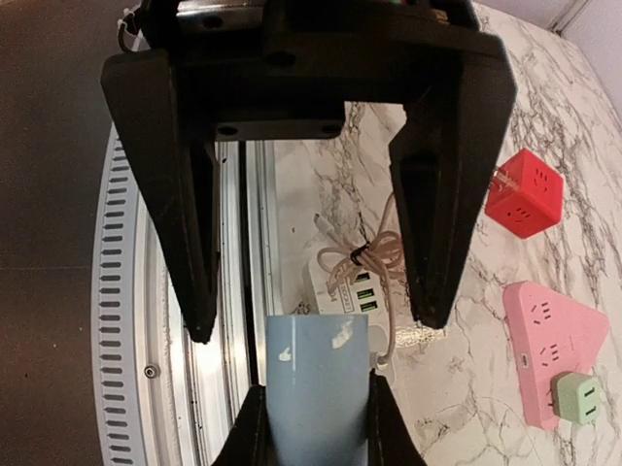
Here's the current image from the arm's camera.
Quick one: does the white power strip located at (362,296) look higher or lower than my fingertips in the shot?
higher

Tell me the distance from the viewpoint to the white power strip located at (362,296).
about 9.3 inches

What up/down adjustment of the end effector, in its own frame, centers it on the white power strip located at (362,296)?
down: 2.3 inches

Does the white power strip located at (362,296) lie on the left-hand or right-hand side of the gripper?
right

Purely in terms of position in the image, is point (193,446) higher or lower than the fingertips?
lower

